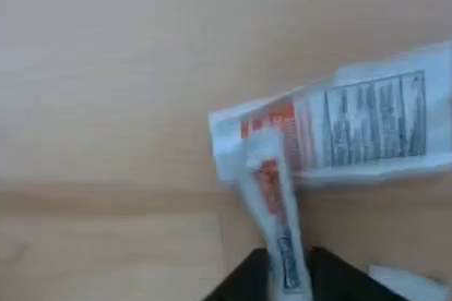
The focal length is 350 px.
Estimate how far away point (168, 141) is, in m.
0.11
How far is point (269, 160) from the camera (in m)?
0.10
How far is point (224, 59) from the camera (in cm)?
9.7
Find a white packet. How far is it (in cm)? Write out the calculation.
Location: (366, 122)
Edges: (329, 78), (351, 182)
Size in the image = √((351 - 329)² + (182 - 78)²) = 106 px
Real size ≈ 2.8 cm
Distance = focal length · real size / size in the image = 350 · 2.8 / 106 = 9.2 cm
